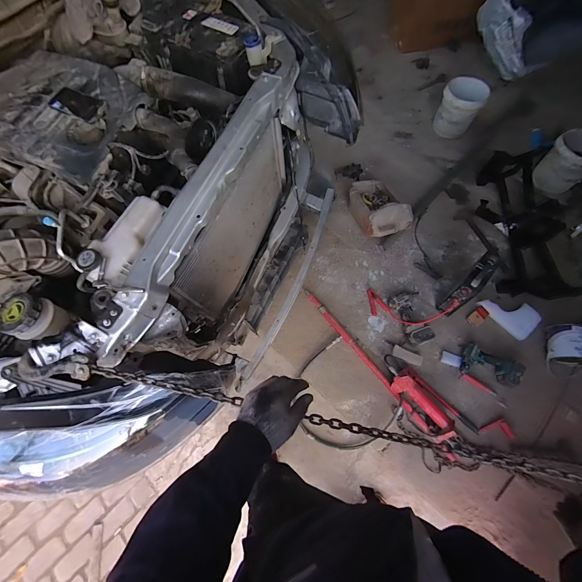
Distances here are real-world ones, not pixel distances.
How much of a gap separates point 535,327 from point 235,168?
58.33 inches

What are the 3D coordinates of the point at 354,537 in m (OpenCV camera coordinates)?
(0.068, 0.265, 0.312)

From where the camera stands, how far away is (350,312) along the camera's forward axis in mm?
1478

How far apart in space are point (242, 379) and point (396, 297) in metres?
0.824

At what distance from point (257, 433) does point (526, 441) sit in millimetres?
1286

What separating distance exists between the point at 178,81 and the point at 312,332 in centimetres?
108.8

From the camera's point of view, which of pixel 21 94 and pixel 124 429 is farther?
pixel 21 94

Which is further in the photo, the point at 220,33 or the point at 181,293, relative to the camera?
the point at 220,33

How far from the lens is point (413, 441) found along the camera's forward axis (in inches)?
21.51

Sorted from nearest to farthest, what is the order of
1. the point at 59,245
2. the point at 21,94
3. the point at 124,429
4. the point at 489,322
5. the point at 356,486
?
1. the point at 124,429
2. the point at 59,245
3. the point at 21,94
4. the point at 356,486
5. the point at 489,322

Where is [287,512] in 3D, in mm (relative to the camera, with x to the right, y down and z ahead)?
(-7, 494, 651)

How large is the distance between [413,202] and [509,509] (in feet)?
5.003

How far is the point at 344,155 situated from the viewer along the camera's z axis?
5.943ft

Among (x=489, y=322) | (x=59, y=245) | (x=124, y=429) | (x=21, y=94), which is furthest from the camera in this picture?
(x=489, y=322)

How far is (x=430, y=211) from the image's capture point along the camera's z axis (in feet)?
5.536

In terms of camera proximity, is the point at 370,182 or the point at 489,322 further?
the point at 370,182

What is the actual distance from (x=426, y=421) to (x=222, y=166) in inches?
49.24

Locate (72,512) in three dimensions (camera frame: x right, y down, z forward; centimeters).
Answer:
(-102.9, 104.3, 136.9)

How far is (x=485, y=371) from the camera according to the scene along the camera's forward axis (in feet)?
4.262

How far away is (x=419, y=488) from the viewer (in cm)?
116.8

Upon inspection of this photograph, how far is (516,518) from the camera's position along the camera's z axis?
43.97 inches

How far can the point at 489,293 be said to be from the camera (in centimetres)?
146.9

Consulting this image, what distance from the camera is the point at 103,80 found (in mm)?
805
